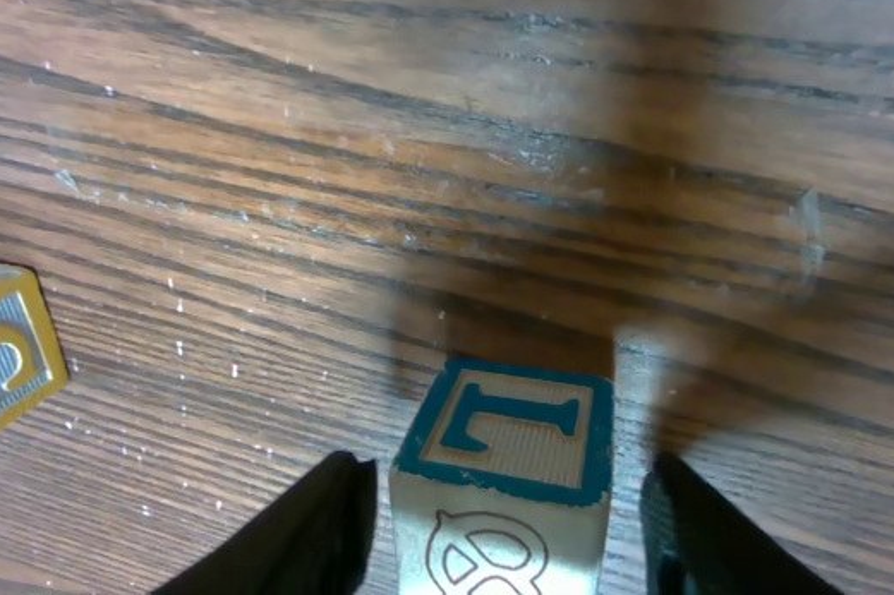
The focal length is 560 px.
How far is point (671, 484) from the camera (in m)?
0.078
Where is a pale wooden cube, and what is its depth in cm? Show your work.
Location: (500, 475)
Edge pixels: (390, 478), (610, 478)
Size in pixels = 610 - 390 = 220 px
True size ≈ 3.0 cm
Depth = focal length × true size / size in pixels = 560 × 3.0 / 220 = 7.6 cm
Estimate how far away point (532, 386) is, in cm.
9.2
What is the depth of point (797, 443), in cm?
9.3
